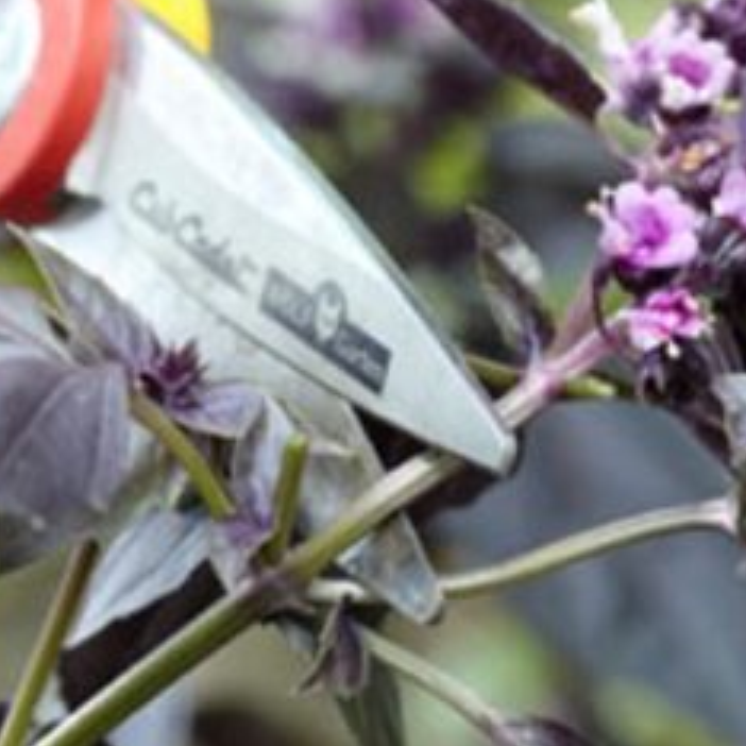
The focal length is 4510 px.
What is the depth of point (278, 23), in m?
0.670
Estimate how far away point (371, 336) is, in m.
0.427
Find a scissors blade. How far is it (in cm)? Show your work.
Location: (272, 243)
Edge pixels: (109, 84), (498, 470)
Size in the image = sqrt((498 - 109)^2 + (470 - 84)^2) = 548 px
Physical size: about 5.4 cm
Depth = focal length * physical size / size in the image = 4510 * 5.4 / 548 = 44.4 cm
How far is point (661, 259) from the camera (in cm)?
39.5
